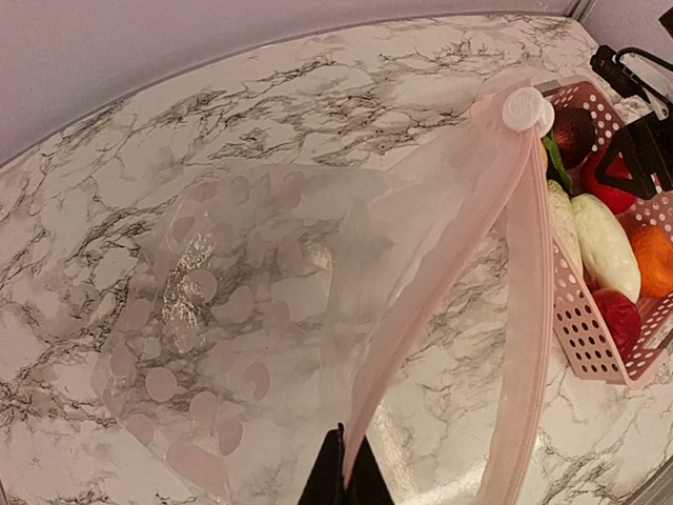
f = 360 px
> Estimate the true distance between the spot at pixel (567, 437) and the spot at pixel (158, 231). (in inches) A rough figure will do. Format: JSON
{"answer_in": 18}
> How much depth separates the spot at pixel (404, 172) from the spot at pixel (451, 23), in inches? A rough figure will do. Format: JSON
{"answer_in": 4}
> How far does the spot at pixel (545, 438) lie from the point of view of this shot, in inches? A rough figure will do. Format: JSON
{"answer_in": 11}
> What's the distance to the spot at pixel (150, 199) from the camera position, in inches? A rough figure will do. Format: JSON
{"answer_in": 14}
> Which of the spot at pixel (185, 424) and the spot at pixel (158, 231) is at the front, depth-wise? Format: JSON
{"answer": "spot at pixel (185, 424)"}
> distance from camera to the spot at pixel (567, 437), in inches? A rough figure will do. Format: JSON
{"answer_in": 11}
